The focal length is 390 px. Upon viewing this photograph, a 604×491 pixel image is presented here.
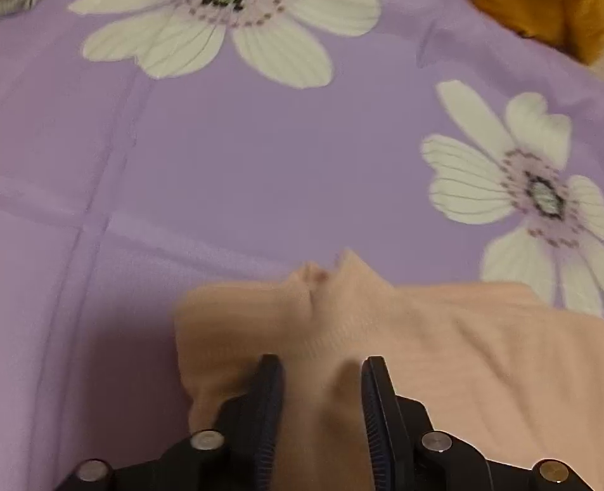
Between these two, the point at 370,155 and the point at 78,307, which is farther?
the point at 370,155

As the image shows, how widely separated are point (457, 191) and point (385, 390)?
0.171 meters

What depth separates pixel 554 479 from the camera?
0.182 ft

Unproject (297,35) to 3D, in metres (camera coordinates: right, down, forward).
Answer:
(-0.005, -0.160, 0.267)

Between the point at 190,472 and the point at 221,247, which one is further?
the point at 221,247

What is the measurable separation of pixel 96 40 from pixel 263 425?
0.252 meters

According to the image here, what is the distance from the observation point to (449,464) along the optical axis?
0.065 metres

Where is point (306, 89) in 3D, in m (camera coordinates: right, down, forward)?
(0.002, -0.099, 0.236)

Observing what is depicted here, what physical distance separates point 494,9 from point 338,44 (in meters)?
0.177

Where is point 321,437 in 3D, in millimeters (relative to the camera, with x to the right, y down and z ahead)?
(5, 58, 109)

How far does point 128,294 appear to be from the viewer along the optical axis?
0.138m

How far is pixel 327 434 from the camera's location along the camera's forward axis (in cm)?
11.0

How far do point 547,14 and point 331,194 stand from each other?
1.097 feet

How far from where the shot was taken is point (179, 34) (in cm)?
22.9

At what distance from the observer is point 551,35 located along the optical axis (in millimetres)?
320

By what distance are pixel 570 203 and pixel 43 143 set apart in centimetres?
38.3

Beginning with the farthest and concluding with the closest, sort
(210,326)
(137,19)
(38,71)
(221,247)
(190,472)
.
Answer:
1. (137,19)
2. (38,71)
3. (221,247)
4. (210,326)
5. (190,472)

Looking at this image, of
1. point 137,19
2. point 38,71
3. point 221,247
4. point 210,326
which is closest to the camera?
point 210,326

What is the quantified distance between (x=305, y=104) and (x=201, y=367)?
16.8 centimetres

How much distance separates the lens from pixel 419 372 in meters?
0.132

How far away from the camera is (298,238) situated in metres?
0.176

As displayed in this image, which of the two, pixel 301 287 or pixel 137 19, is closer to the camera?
pixel 301 287

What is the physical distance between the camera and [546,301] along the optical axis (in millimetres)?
208
